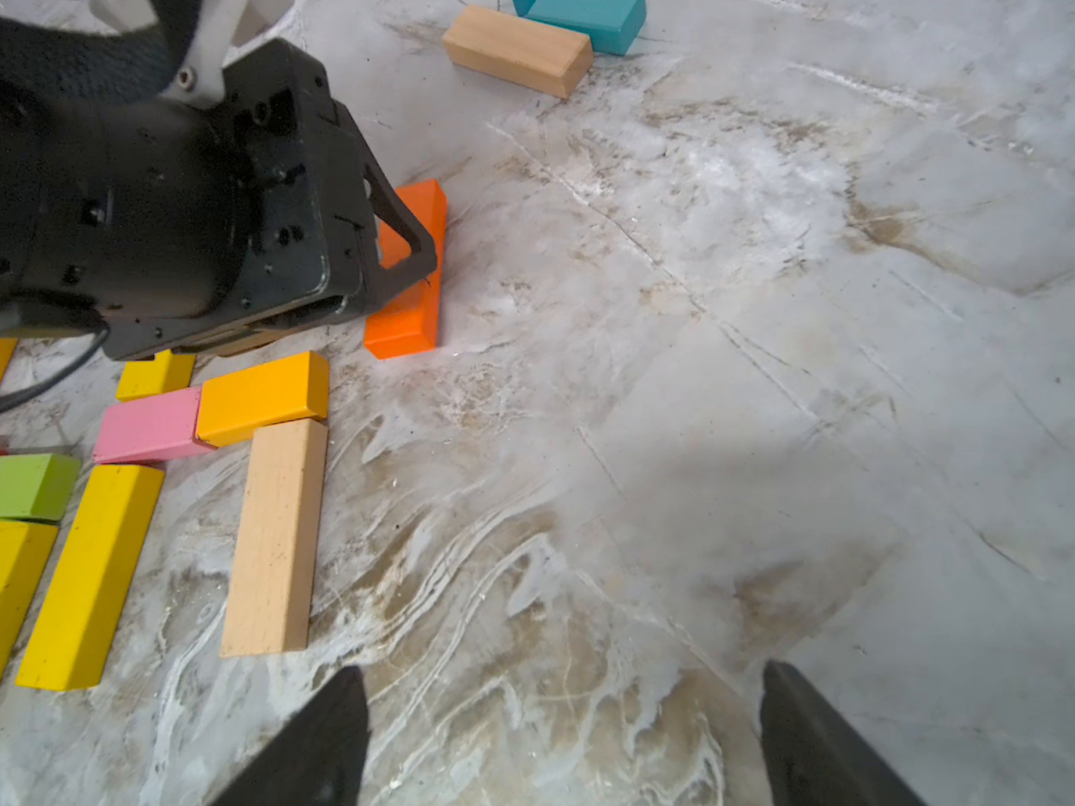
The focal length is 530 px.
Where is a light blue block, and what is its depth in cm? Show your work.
Position in the image: (601, 12)
Edges: (531, 7), (641, 24)
Size in pixels = √((641 - 531)² + (24 - 7)²) = 111 px
Physical size ≈ 6.3 cm
Distance from the camera = focal length · physical size / size in pixels = 530 · 6.3 / 111 = 30.1 cm
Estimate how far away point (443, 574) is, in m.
0.21
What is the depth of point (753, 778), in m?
0.16
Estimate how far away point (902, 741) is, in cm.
15.8
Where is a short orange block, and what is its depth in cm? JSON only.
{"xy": [402, 329], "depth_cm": 23.7}
